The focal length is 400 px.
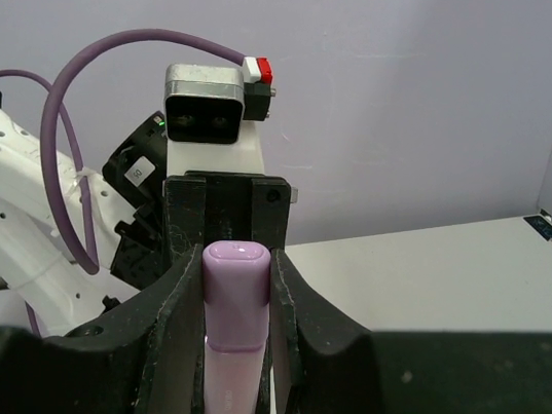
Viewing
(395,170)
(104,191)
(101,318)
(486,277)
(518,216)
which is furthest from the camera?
(518,216)

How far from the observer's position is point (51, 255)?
1.424 ft

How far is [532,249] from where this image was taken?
71.4 cm

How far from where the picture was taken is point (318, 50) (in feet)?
2.12

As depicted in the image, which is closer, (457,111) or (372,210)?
(457,111)

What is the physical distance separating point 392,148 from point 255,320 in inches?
26.08

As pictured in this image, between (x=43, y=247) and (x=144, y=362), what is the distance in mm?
435

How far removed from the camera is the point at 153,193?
30.0cm

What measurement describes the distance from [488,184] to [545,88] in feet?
0.62

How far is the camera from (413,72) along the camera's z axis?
676 millimetres

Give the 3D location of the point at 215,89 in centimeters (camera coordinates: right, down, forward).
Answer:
(-3.2, -6.1, 20.8)

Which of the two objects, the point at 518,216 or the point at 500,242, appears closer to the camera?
the point at 500,242

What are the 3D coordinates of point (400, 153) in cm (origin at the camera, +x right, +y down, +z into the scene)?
(22.8, -9.8, 75.3)

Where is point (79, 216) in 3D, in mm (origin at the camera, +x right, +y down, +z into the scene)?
(-167, 8, 332)

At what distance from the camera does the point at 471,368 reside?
1.28 inches

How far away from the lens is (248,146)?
24.5 cm

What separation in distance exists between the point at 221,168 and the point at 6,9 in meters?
0.56

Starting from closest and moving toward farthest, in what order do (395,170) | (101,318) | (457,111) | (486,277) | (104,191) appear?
1. (101,318)
2. (104,191)
3. (486,277)
4. (457,111)
5. (395,170)

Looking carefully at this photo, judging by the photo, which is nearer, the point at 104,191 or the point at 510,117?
the point at 104,191

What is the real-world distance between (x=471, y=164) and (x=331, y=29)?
0.37m

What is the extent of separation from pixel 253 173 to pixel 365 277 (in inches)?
19.56

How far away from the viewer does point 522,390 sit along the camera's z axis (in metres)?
0.03

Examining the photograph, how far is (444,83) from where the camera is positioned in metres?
0.69
